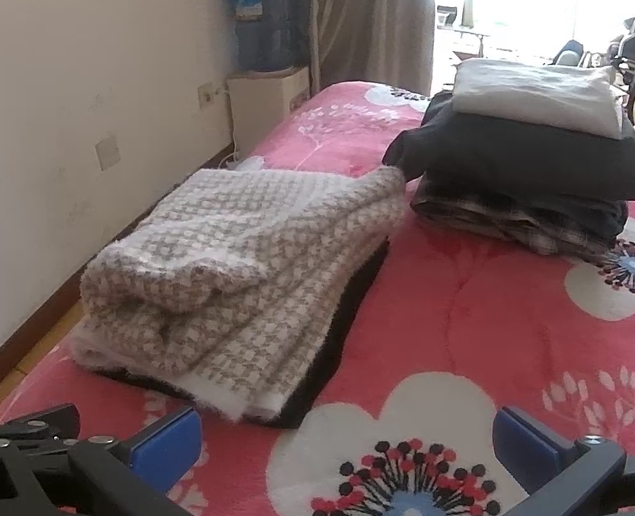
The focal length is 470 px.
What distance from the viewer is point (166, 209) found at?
43.3 cm

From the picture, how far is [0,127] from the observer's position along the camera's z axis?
87.7 cm

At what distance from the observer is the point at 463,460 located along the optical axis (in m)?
0.301

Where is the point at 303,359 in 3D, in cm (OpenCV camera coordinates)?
(-1.1, 7.6, 35.4)

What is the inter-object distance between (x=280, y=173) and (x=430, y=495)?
349mm

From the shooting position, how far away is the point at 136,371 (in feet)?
1.173

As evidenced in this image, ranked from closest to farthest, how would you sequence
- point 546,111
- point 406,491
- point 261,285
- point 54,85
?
1. point 406,491
2. point 261,285
3. point 546,111
4. point 54,85

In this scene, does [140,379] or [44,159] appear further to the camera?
[44,159]

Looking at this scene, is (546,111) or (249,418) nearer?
(249,418)

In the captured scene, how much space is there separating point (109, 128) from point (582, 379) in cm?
126.9

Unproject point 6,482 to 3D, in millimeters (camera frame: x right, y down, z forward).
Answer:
(-62, 42, 71)

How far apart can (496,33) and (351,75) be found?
3.134 feet

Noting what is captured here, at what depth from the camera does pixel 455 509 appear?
0.272 metres

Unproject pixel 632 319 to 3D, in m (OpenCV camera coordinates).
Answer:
(0.315, 0.057, 0.399)

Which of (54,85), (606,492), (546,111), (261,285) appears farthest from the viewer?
(54,85)

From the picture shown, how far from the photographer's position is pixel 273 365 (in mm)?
328

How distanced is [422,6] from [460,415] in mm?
1550

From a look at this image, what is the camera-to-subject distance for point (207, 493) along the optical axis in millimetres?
291

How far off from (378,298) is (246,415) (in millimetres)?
172

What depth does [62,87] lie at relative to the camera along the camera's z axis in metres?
1.015

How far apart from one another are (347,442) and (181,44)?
1416 mm

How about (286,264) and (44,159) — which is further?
(44,159)

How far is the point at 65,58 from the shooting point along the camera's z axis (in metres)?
0.993
